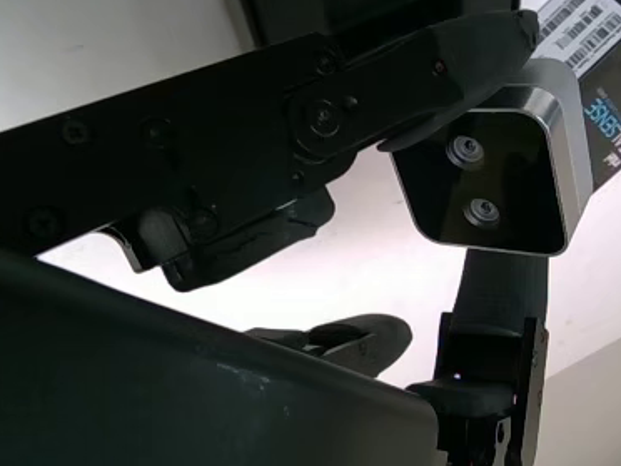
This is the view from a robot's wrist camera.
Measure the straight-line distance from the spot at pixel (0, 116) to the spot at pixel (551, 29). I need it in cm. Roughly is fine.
~20 cm
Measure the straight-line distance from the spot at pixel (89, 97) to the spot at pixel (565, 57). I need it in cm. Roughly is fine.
~18 cm
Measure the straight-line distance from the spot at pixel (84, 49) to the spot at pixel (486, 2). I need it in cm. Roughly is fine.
~12 cm
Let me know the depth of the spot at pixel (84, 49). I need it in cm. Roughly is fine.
~21 cm
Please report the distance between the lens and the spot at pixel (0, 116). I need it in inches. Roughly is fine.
~8 in
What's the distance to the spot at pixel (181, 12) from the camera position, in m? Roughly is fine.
~0.21 m
